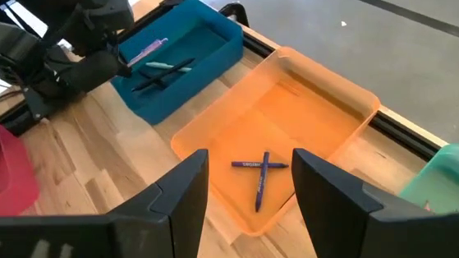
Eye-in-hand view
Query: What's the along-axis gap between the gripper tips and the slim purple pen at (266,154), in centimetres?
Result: 26.8
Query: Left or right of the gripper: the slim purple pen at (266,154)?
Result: right
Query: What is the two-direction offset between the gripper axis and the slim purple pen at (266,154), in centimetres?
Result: right by 4.7; down by 14.7
